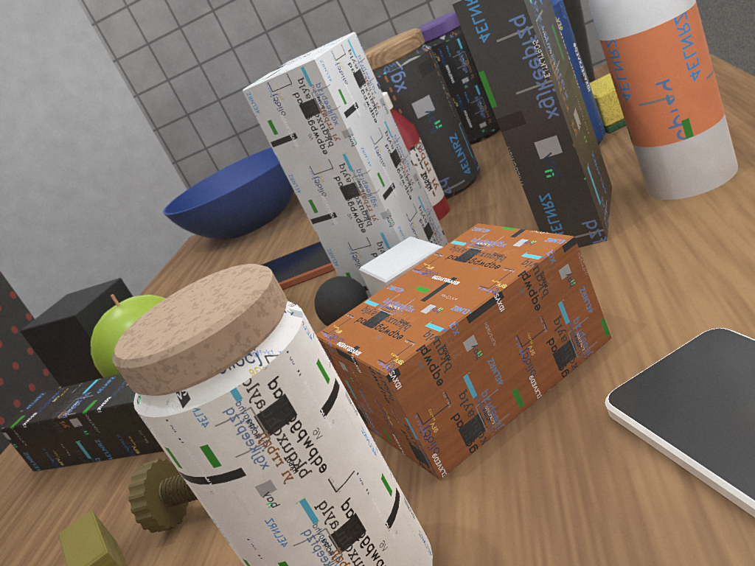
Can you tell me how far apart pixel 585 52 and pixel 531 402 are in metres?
0.497

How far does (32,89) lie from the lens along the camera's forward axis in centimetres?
324.4

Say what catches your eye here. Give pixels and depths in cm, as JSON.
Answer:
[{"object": "bolt", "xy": [158, 496], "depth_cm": 39.3}]

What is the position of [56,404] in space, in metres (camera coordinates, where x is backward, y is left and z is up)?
(-0.530, 0.237, -0.090)

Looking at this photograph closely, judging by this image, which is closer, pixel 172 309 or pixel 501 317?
pixel 172 309

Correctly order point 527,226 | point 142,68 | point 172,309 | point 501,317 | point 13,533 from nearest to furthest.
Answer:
1. point 172,309
2. point 501,317
3. point 13,533
4. point 527,226
5. point 142,68

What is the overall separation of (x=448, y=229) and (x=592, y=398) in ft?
0.977

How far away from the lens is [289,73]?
478 mm

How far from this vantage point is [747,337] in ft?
1.057

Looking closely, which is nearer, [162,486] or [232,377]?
[232,377]

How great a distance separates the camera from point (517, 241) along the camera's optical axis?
1.240ft

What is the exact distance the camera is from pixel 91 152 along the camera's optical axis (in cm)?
340.4

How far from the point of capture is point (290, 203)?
37.56 inches

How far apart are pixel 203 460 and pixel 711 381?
21.3cm

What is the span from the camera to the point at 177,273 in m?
0.894

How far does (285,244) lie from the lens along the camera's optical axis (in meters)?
0.798

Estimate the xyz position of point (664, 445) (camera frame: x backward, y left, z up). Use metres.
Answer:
(-0.289, -0.115, -0.065)

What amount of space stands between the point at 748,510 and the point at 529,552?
3.16 inches
